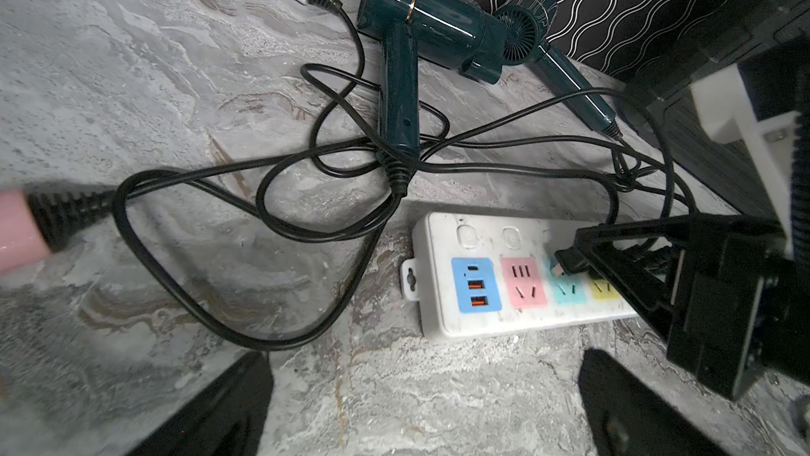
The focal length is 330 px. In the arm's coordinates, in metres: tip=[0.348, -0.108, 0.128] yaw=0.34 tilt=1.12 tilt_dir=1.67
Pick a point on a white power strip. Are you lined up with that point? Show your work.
White power strip: at (478, 278)
Spot straight below the gripper: (334, 394)
Error right in the picture ≈ 0.081 m
Error up in the picture ≈ 0.064 m
Picture right, in the arm's axes = (cos(yaw), sin(yaw)) = (cos(0.34), sin(0.34)) = (0.943, 0.333)
Picture up, in the arm's axes = (-sin(yaw), cos(yaw)) = (-0.333, 0.943)
Move = error right * picture right + error up * picture up = 0.081 * (0.943, 0.333) + 0.064 * (-0.333, 0.943) = (0.055, 0.087) m
Goal = tip + move = (0.348, -0.108) + (0.055, 0.087) = (0.403, -0.021) m
Distance to move = sqrt(0.055^2 + 0.087^2) = 0.103 m
Lined up (within 0.02 m)? 0.103 >= 0.02, so no
